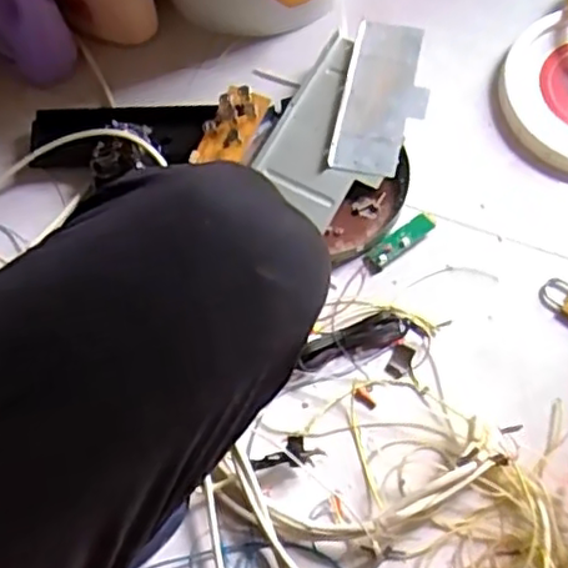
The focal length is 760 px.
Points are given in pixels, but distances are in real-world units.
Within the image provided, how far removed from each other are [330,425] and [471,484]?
0.470ft

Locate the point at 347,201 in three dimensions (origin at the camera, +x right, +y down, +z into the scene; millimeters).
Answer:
(70, -90, 829)

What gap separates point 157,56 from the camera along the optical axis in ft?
3.202

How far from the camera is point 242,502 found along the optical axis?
0.715 meters

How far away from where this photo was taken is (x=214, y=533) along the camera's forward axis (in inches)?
28.02

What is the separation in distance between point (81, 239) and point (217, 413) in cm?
10.7

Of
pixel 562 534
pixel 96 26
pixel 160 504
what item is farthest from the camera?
pixel 96 26

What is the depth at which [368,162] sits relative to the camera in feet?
2.735

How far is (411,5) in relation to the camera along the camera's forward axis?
1.022 meters

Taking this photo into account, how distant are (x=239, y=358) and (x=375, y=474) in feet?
1.381

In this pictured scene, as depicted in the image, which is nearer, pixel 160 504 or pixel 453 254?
pixel 160 504

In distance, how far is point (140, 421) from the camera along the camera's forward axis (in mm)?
350

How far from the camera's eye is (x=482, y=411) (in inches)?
29.11

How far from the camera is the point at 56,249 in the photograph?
373 mm

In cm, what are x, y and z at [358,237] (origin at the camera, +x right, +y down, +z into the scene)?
(8.1, -5.0, 81.8)

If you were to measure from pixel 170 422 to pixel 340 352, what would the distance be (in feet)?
1.392

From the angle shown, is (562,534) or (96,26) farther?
(96,26)

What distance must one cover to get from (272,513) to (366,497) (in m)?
0.090

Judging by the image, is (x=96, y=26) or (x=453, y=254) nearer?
(x=453, y=254)

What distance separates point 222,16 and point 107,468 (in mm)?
693

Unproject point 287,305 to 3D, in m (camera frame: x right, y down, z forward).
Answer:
(0.002, 0.010, 0.365)

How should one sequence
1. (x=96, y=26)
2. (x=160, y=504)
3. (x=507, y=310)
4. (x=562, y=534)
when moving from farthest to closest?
(x=96, y=26)
(x=507, y=310)
(x=562, y=534)
(x=160, y=504)

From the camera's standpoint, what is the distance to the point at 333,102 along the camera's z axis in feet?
2.803
